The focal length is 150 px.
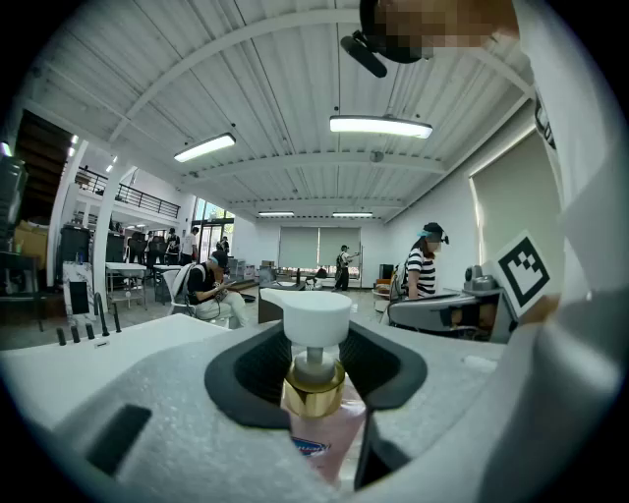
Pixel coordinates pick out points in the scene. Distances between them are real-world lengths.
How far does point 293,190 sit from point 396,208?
3.298 m

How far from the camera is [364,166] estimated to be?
256.6cm

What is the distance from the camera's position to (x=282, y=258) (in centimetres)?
532.1

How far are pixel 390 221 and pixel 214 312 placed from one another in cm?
574.7

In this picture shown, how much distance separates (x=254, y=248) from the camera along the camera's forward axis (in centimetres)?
537.4

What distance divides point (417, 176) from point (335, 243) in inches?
129.32

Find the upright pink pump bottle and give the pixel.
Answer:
(317, 424)

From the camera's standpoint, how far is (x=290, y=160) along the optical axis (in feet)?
7.604

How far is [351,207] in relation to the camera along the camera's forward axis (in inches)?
186.24

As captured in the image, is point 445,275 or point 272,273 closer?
point 445,275

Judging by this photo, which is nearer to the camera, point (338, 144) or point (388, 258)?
point (338, 144)

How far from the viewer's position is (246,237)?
542.3cm

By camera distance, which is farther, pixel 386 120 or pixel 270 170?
pixel 270 170

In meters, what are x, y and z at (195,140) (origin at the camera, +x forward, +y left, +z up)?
(1.708, 1.956, 1.751)

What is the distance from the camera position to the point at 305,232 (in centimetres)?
526.6

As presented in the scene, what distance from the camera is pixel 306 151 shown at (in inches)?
88.65

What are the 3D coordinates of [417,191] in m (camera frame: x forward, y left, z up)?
(3.067, -2.514, 1.381)

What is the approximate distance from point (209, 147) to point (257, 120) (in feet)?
2.534
